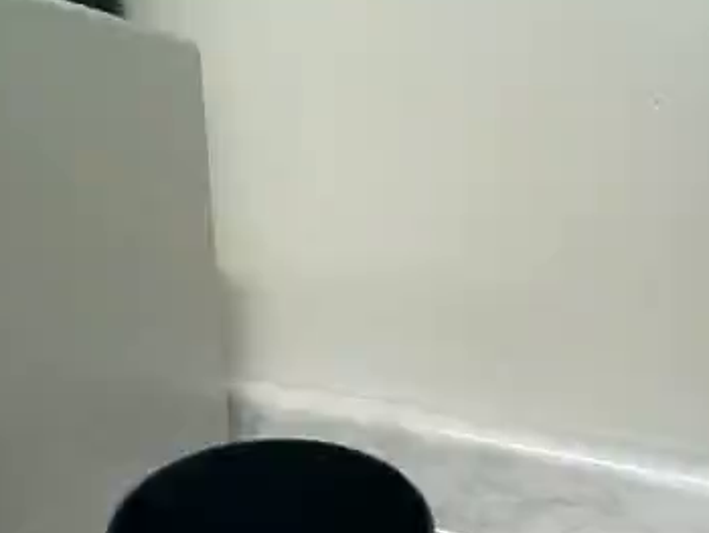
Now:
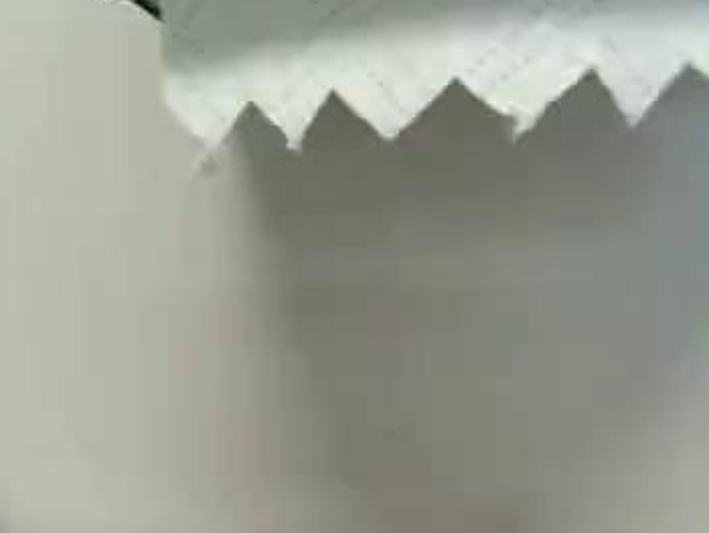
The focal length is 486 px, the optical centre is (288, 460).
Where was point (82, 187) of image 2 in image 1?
out of view
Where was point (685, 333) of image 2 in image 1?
out of view
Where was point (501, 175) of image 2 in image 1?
out of view
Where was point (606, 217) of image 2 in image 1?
out of view
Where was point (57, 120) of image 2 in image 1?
out of view
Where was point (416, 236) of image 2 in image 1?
out of view
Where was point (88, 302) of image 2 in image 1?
out of view
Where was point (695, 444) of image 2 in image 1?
out of view
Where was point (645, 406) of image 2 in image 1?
out of view
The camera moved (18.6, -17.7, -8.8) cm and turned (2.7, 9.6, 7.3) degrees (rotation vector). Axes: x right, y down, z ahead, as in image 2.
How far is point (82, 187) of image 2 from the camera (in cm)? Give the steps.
Same point in image 1: out of view, so can't triangulate
Estimated depth ≈ 31.5 cm
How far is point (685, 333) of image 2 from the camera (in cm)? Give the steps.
Same point in image 1: out of view, so can't triangulate
Estimated depth ≈ 26.3 cm
